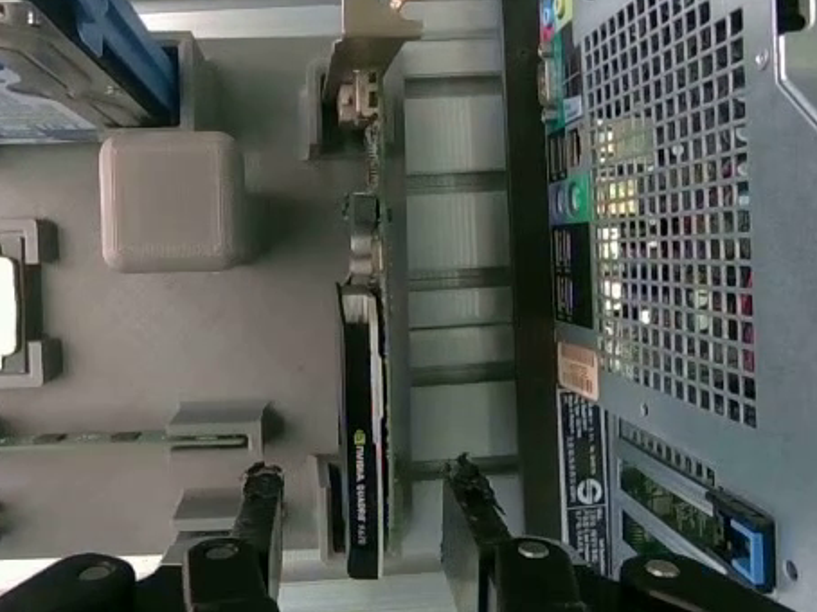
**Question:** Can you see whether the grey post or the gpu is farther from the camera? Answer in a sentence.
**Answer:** Seen from the camera, of the grey post and the gpu the further one is the gpu.

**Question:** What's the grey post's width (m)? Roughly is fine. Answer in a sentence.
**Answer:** The estimated width of the grey post is 0.03 meters.

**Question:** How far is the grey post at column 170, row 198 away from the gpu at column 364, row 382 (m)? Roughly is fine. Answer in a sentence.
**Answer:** The vector from the grey post to the gpu has a length of 0.09 meters.

